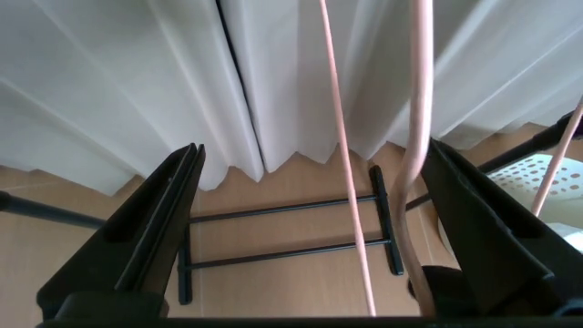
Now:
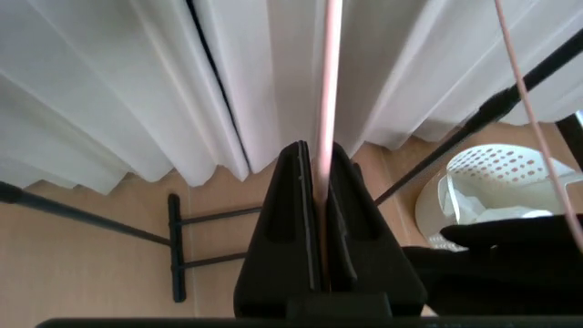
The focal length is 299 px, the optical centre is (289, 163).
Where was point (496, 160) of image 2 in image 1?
[534, 171]
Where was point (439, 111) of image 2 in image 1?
[476, 117]
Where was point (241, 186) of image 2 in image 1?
[256, 187]
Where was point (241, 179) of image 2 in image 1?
[257, 179]
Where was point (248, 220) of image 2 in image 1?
[261, 220]
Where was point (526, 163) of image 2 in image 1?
[569, 176]
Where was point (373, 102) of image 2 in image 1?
[405, 105]
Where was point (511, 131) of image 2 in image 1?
hidden
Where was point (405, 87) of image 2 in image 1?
[440, 89]
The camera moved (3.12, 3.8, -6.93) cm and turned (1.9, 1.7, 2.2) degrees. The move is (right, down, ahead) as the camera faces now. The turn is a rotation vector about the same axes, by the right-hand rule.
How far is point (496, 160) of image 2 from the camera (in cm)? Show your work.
Match in image 1: (534, 171)
Lens distortion: small
Corrected for the turn = (534, 171) rotated by (-1.9, -1.7, -2.2) degrees = (520, 172)
Disparity in x = 520 - 496 = 24 px
Pixels from centre = 520 - 289 = 231 px
Depth = (focal length * move right - pixels from centre * move ahead) / disparity = (299 * 3.12 - 231 * (-6.93)) / 24 = (932.88 - (-1600.83)) / 24 = 2533.71 / 24 = 105.6 cm
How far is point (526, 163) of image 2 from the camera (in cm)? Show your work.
Match in image 1: (569, 176)
Lens distortion: small
Corrected for the turn = (569, 176) rotated by (-1.9, -1.7, -2.2) degrees = (554, 175)
Disparity in x = 554 - 526 = 28 px
Pixels from centre = 554 - 289 = 265 px
Depth = (focal length * move right - pixels from centre * move ahead) / disparity = (299 * 3.12 - 265 * (-6.93)) / 28 = (932.88 - (-1836.45)) / 28 = 2769.33 / 28 = 98.9 cm
